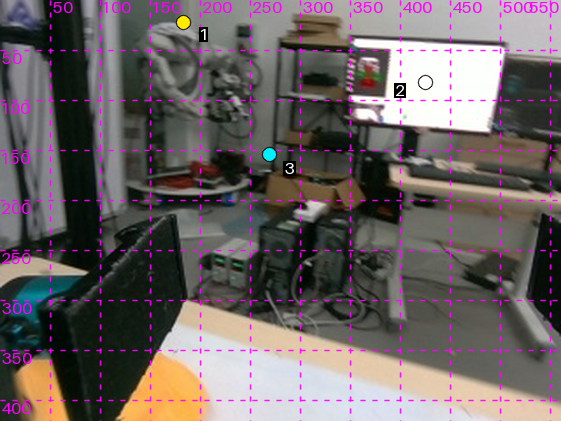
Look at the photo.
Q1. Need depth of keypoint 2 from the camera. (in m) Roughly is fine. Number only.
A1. 1.5

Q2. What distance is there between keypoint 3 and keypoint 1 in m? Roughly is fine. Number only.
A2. 1.4

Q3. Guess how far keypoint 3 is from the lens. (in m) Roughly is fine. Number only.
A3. 3.6

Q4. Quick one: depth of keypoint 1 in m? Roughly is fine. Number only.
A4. 3.4

